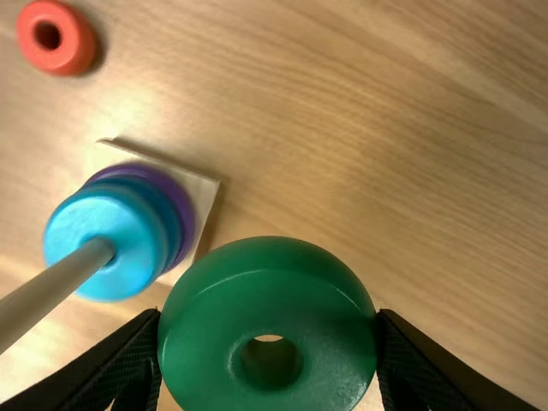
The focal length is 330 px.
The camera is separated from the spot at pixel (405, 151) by 9.2 in.
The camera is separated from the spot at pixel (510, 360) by 11.0 in.
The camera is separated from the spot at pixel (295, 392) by 3.3 in.
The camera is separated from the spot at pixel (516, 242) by 9.9 in.
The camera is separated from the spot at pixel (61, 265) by 5.5 in.
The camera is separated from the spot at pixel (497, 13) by 8.3 in.
